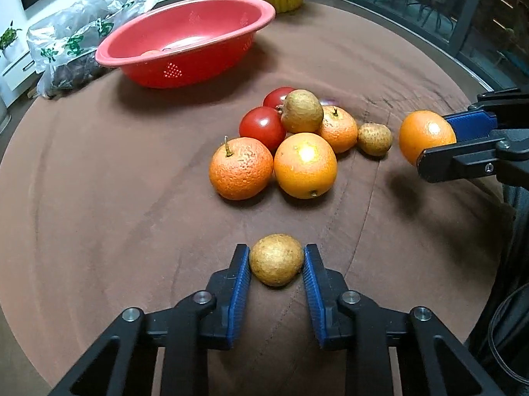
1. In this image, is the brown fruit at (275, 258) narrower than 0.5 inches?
No.
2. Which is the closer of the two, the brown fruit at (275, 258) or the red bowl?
The brown fruit.
